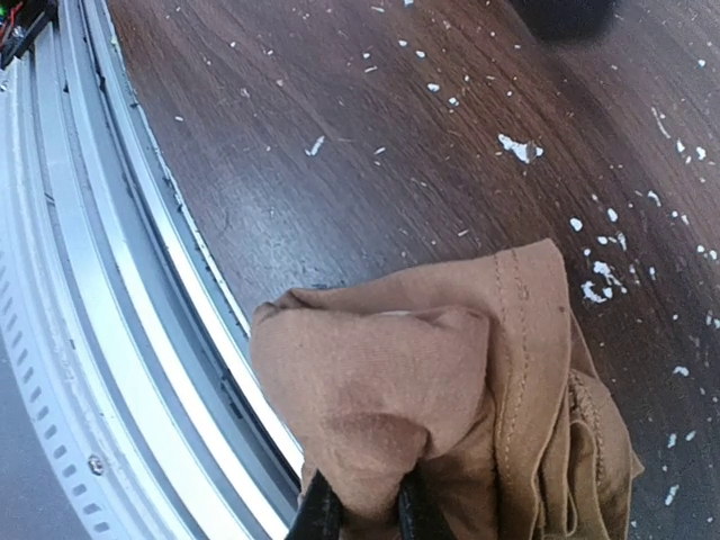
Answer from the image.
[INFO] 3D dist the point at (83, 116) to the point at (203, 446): 17.4 cm
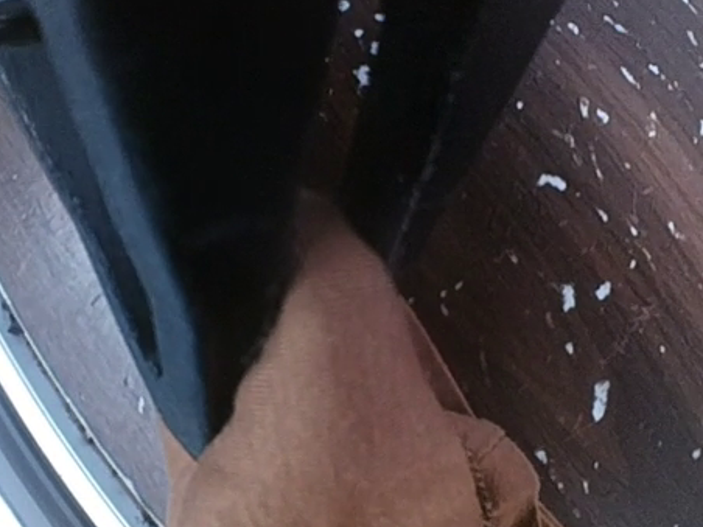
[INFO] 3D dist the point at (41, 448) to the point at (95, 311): 3.8 cm
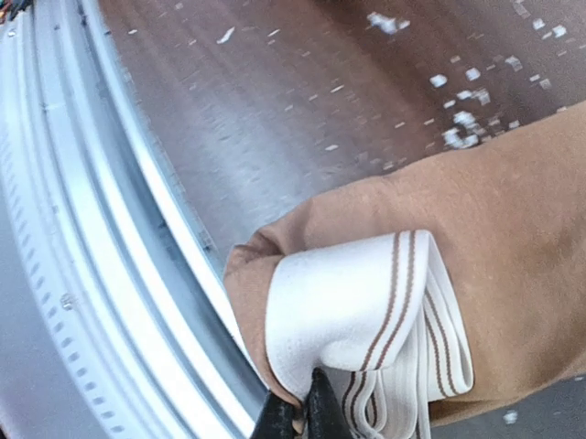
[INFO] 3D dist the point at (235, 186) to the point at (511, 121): 10.3 cm
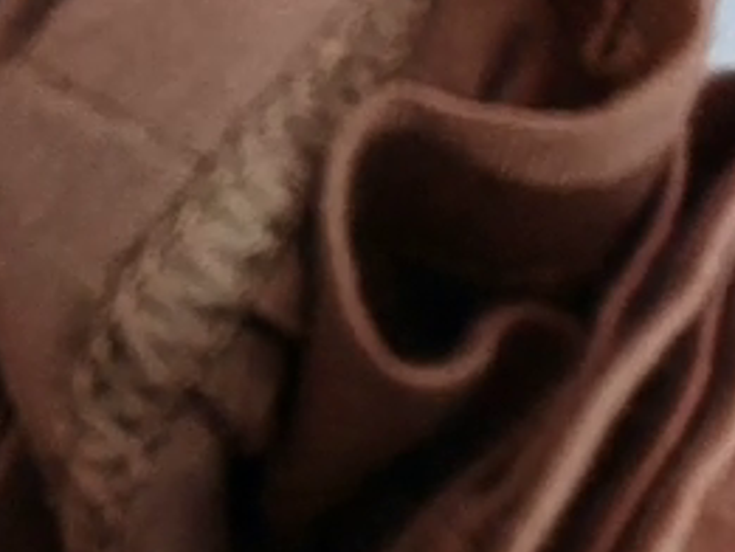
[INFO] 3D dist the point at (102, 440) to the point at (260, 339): 0.9 cm
